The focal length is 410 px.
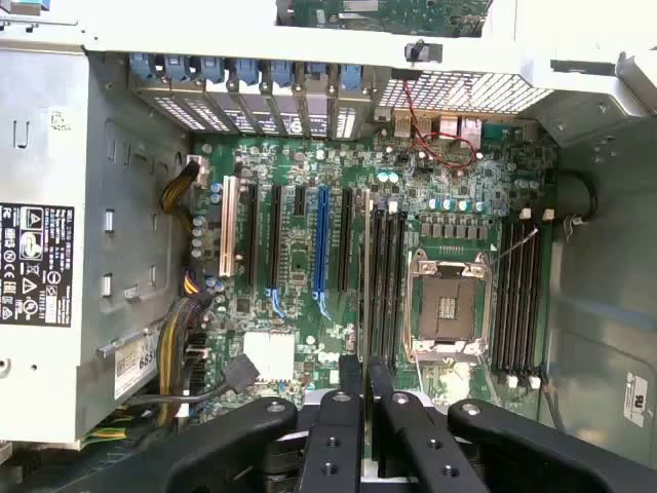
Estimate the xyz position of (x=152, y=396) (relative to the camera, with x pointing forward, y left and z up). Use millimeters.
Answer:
(278, 121, -101)

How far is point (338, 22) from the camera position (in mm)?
334

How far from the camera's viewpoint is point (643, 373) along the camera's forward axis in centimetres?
26.2

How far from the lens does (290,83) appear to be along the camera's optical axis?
242 mm

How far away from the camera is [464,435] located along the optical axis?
0.321 feet

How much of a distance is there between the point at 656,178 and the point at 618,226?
0.143 feet

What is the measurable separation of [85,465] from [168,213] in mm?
186

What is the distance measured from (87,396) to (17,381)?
0.035m

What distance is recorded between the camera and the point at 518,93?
0.273m

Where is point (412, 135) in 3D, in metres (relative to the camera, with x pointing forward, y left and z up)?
(0.348, -0.073, 0.100)

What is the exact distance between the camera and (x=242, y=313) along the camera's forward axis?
1.181ft

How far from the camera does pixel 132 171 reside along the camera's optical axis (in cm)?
26.1

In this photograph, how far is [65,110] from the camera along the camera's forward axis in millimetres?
205

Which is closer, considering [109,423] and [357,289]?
[109,423]

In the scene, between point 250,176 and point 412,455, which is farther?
point 250,176

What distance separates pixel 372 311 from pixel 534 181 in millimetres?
185

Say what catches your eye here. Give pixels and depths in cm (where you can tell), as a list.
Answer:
- ram (365, 267)
- CPU socket (448, 306): 36.2 cm

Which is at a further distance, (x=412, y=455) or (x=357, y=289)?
(x=357, y=289)
